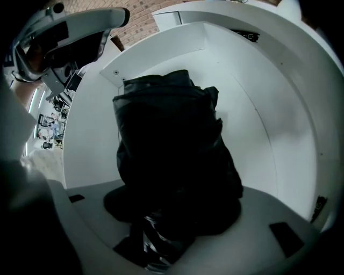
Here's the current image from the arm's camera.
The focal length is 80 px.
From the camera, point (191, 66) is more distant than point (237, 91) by 35 millimeters.
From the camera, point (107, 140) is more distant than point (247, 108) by 38 millimeters.
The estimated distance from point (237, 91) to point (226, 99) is 32 millimeters.
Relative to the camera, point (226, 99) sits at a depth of 121 millimeters.
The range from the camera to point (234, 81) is 119 millimeters.
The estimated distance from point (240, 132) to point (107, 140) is 249 millimeters.
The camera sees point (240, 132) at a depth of 107 millimeters.
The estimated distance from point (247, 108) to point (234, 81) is 62 millimeters.
